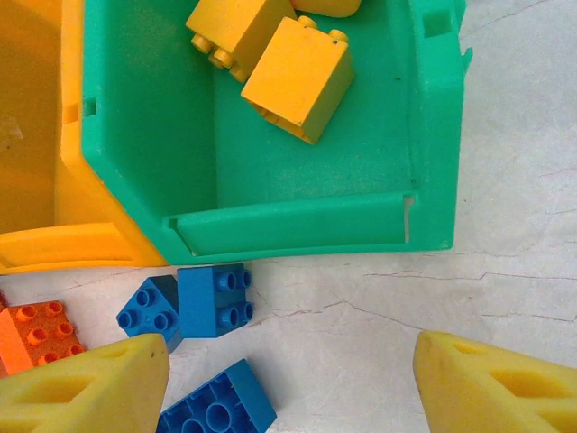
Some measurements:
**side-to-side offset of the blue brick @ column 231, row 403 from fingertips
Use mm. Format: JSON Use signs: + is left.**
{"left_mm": 26}

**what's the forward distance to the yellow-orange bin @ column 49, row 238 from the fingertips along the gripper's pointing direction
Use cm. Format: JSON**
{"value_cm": 8.1}

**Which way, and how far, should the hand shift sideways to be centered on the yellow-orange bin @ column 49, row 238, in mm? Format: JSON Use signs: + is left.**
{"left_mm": 117}

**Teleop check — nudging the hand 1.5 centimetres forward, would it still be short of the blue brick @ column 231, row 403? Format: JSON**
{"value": true}

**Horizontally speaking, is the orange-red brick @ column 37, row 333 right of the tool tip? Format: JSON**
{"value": false}

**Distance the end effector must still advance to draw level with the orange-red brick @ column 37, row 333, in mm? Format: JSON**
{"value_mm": 83}

